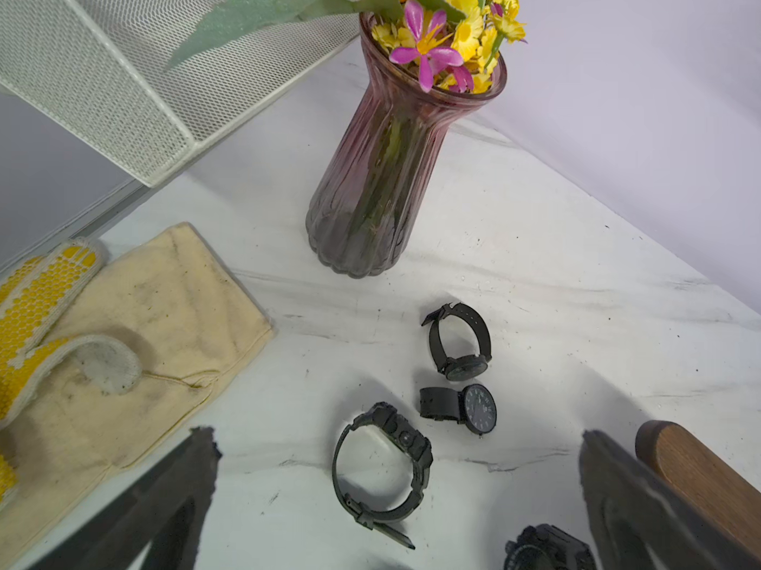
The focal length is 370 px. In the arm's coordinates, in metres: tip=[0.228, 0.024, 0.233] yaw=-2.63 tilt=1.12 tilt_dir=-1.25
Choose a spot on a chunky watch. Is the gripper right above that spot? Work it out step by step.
Chunky watch: at (459, 368)
Where the gripper would land: (289, 497)
Error right in the image: about 0.131 m
Error up in the image: about 0.092 m
Image right, in the arm's axes = (cos(yaw), sin(yaw)) = (cos(-2.63), sin(-2.63)) = (-0.872, -0.490)
Image up, in the arm's axes = (-sin(yaw), cos(yaw)) = (0.490, -0.872)
Move = error right * image right + error up * image up = 0.131 * (-0.872, -0.490) + 0.092 * (0.490, -0.872) = (-0.069, -0.144) m
Target = tip + move = (0.228, 0.024) + (-0.069, -0.144) = (0.159, -0.120) m
Distance to move = sqrt((-0.069)^2 + (-0.144)^2) = 0.160 m
Lined up (within 0.02 m)? 0.160 >= 0.02, so no
